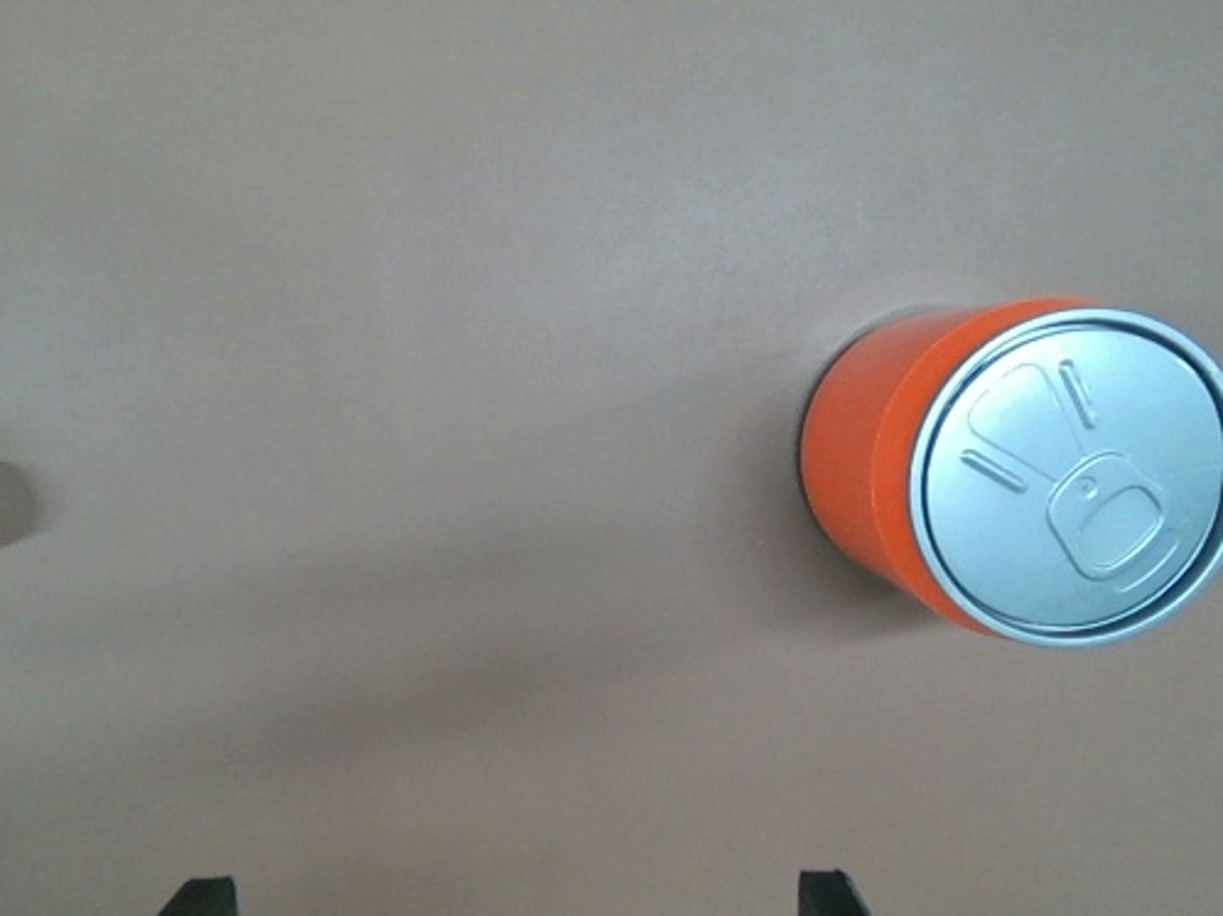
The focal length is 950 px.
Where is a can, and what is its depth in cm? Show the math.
Position in the image: (1032, 462)
Edge pixels: (1026, 300), (1026, 642)
Apparent size = 642 - 300 = 342 px
Physical size ≈ 16.7 cm
Distance = focal length × physical size / apparent size = 950 × 16.7 / 342 = 46.4 cm
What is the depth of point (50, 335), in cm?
64.5
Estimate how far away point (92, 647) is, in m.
0.685
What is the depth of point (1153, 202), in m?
0.620
